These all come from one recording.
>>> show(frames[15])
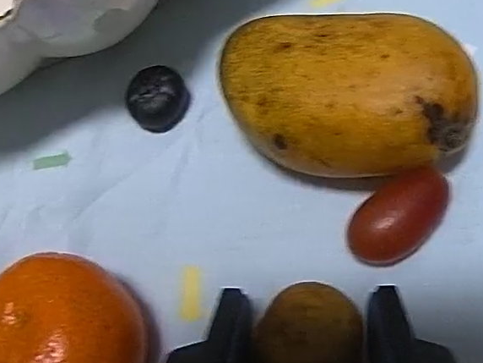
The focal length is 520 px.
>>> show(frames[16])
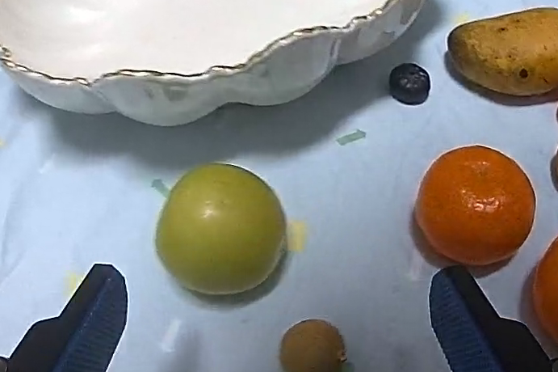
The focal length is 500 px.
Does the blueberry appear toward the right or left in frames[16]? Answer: Right
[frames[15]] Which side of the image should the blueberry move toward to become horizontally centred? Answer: Right
